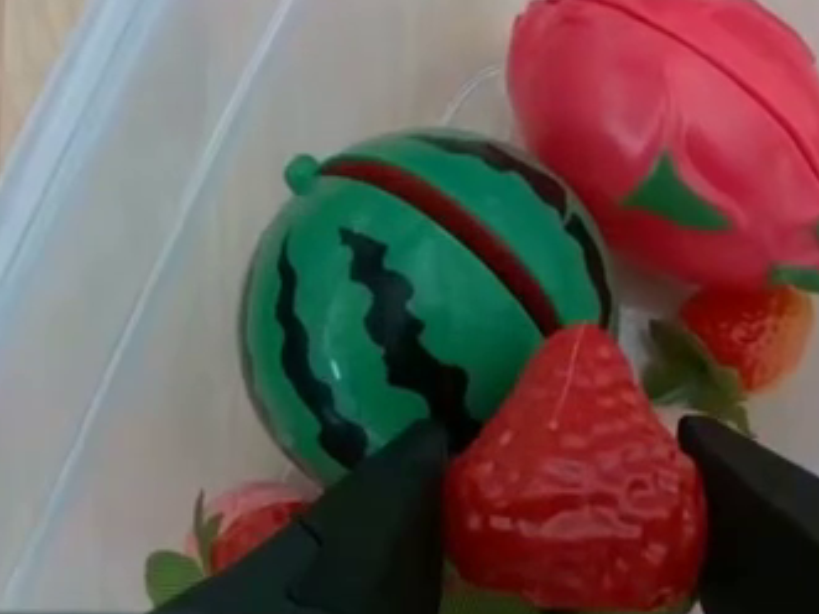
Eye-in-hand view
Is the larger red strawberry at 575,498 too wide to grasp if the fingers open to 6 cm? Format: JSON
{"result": false}

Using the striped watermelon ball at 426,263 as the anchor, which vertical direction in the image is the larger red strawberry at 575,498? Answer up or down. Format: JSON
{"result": "down"}

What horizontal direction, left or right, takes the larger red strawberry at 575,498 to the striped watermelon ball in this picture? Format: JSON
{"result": "left"}

